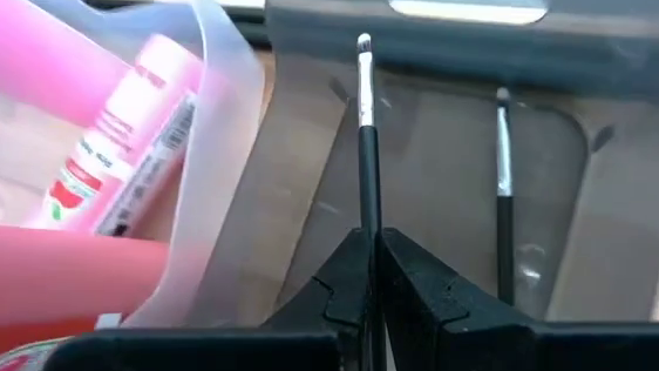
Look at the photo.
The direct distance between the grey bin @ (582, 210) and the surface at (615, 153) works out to 0.029 m.
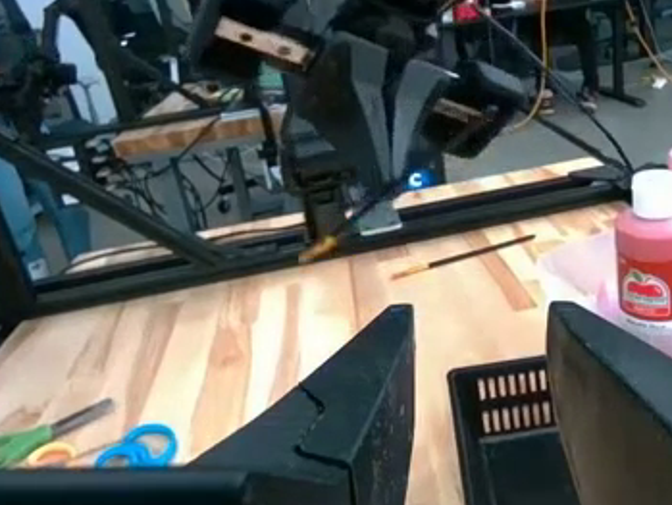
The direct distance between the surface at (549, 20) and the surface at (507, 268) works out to 4.046 m.
